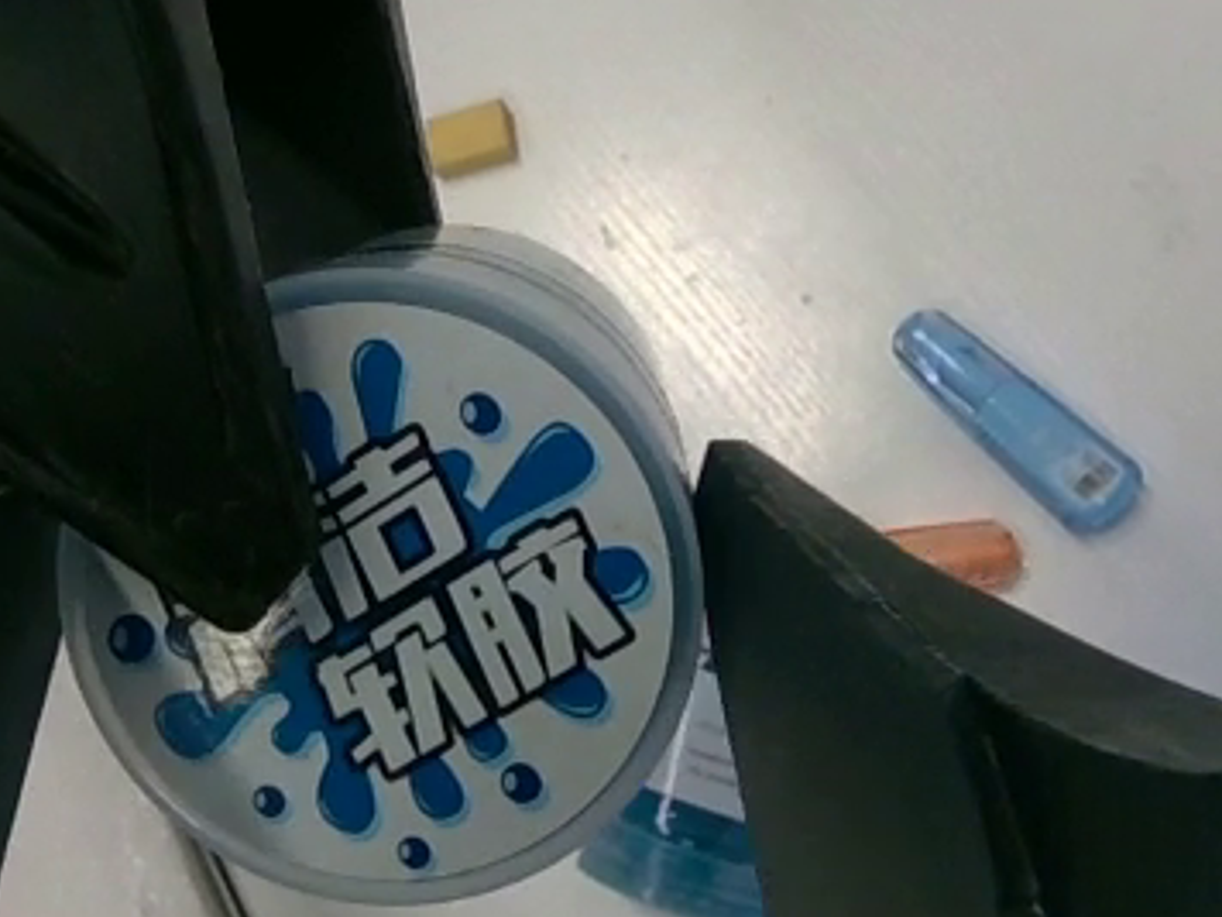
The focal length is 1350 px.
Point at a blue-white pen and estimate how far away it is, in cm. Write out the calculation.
Location: (1028, 427)
Edges: (915, 314), (1124, 518)
Span in pixels = sqrt((1124 - 915)^2 + (518 - 314)^2) = 292 px
Physical span ≈ 8.6 cm
Distance from the camera = focal length * physical span / span in pixels = 1350 * 8.6 / 292 = 39.8 cm
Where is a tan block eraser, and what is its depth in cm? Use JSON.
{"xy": [478, 135], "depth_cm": 52.0}
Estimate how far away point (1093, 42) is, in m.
0.451
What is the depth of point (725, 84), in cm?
49.7
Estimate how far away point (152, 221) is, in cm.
11.8
